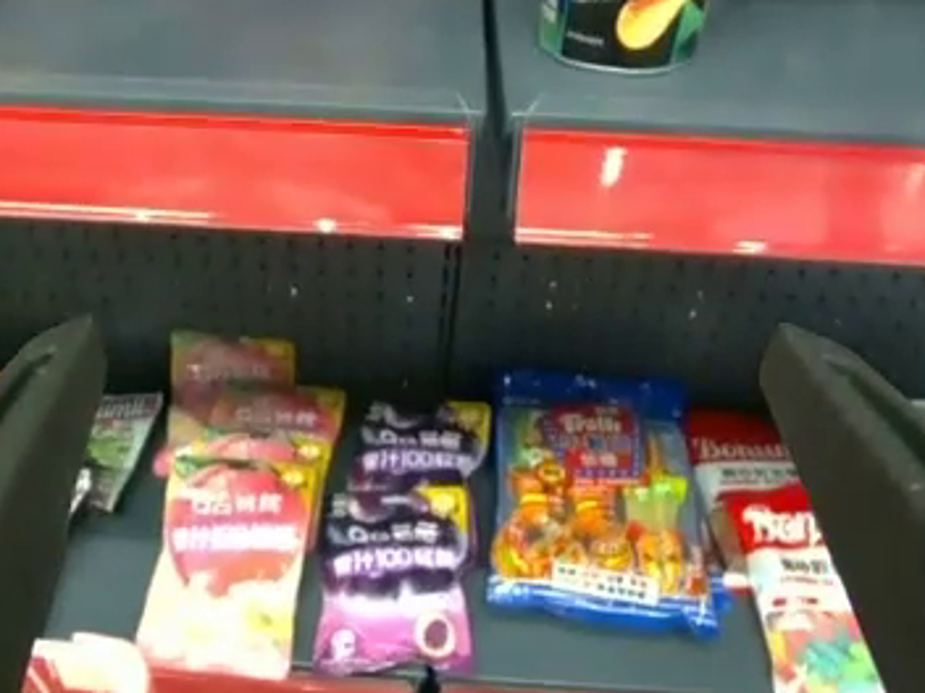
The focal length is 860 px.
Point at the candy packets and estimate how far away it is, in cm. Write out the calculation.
Location: (403, 534)
Edges: (325, 530), (471, 543)
Span in the image = sqrt((471 - 325)**2 + (543 - 530)**2) = 147 px
Actual span ~ 11.3 cm
Depth = focal length * actual span / span in the image = 860 * 11.3 / 147 = 66.1 cm
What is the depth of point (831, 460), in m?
0.108
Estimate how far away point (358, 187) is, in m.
0.302
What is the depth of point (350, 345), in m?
0.760
